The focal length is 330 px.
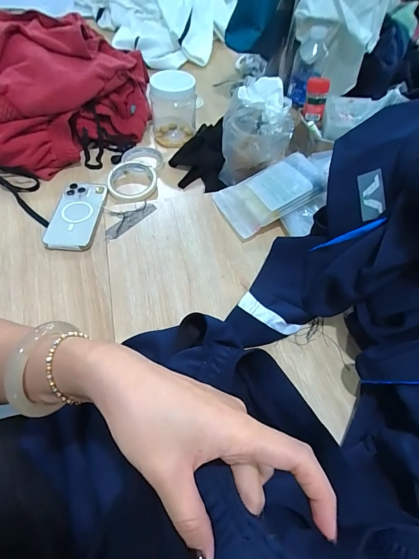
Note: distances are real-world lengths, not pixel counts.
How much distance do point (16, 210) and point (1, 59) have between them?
278mm

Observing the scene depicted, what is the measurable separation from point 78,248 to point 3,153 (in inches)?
9.71

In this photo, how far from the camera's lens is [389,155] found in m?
0.381

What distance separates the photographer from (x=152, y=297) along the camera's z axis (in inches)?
18.01

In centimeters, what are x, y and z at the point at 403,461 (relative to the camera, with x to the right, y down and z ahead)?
(17.5, 16.4, 29.5)

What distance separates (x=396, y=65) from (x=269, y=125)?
1.689ft

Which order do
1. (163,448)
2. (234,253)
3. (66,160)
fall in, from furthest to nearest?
(66,160) > (234,253) > (163,448)

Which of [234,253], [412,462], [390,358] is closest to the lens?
[412,462]

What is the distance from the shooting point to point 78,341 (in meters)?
0.229

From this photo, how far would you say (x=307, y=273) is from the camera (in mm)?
426

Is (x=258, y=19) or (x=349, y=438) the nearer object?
(x=349, y=438)

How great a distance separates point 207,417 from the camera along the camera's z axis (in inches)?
7.30

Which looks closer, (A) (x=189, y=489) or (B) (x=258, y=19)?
(A) (x=189, y=489)

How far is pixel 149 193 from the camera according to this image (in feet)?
2.057

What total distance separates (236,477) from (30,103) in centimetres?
67.6

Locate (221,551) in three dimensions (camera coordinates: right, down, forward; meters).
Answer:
(0.007, 0.151, 0.183)

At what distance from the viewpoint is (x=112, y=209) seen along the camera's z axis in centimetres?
54.7

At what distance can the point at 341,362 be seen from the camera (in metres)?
0.419

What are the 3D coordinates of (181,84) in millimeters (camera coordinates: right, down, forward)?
(-54, -380, 640)

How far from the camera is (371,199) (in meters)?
0.395

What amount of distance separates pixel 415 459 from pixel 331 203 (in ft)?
0.972

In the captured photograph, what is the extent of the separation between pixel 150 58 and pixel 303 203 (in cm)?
71.0
